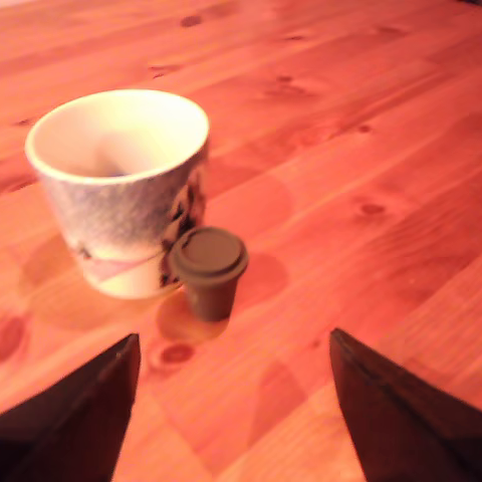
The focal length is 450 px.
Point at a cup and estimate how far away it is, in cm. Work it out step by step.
Pixel: (116, 156)
Endpoints: (116, 90), (116, 296)
Span in the image = 296 - 90 = 206 px
Real span ≈ 10.9 cm
Distance = focal length · real span / span in the image = 450 · 10.9 / 206 = 23.8 cm
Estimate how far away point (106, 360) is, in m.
0.109
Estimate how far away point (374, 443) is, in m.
0.098
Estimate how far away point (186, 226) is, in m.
0.221
